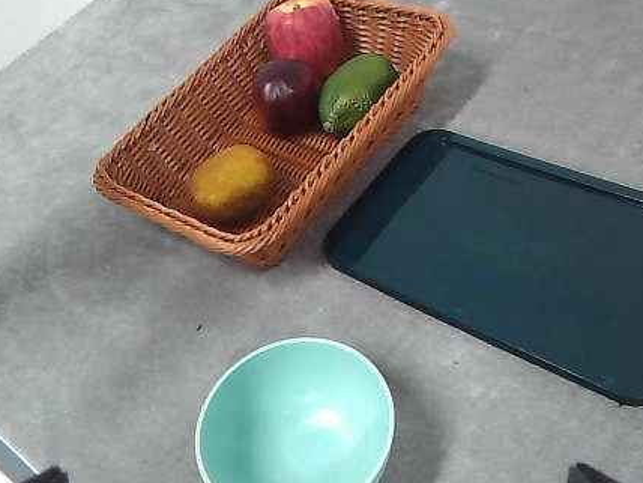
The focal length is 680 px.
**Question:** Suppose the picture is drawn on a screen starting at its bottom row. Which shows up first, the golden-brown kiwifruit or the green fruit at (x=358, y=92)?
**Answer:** The golden-brown kiwifruit

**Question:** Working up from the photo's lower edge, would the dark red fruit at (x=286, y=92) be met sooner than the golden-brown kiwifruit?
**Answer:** No

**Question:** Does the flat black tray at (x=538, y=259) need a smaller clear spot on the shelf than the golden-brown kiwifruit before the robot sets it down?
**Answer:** No

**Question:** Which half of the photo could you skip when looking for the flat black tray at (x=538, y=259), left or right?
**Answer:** Left

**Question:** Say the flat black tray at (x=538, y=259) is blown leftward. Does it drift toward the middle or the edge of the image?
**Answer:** The middle

